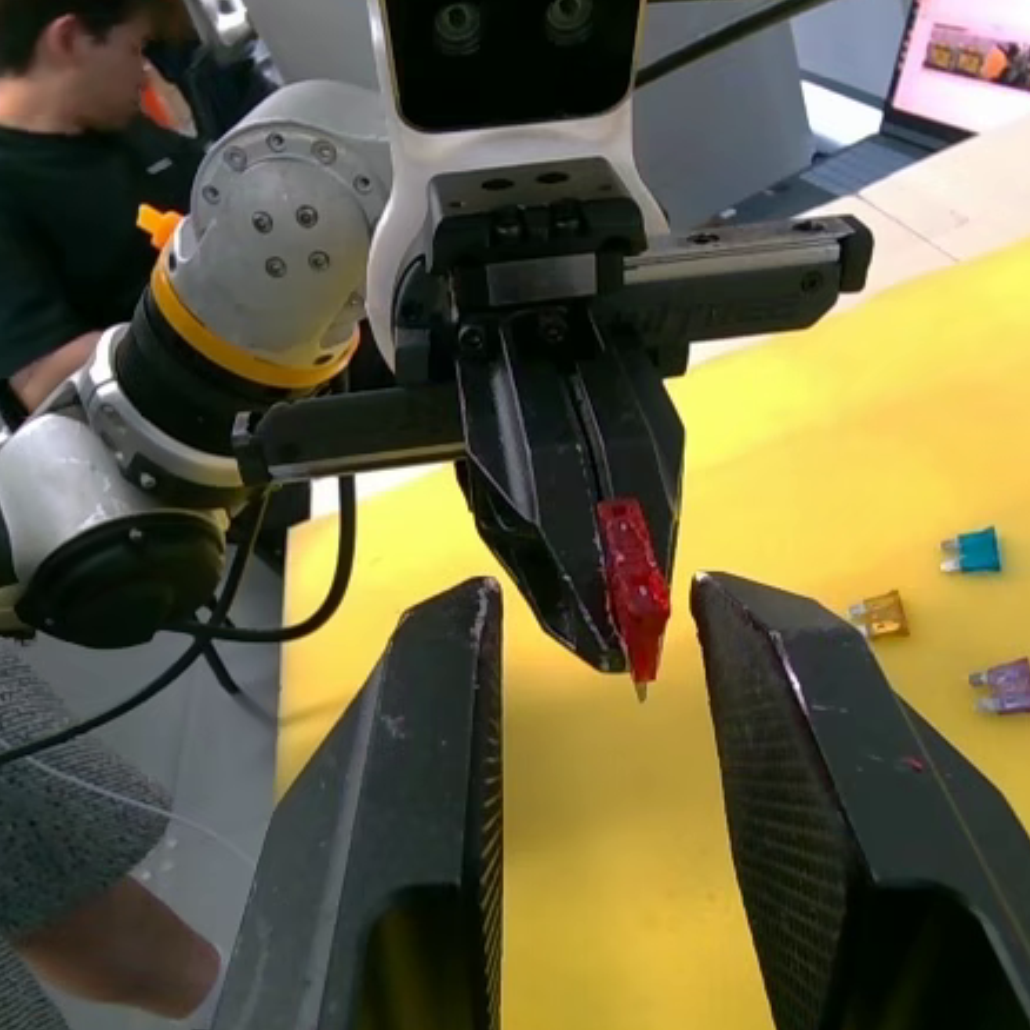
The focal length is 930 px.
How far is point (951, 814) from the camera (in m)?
0.06
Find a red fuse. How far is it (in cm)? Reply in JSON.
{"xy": [631, 586], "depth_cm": 10.7}
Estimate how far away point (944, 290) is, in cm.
47.5
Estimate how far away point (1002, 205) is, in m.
0.55
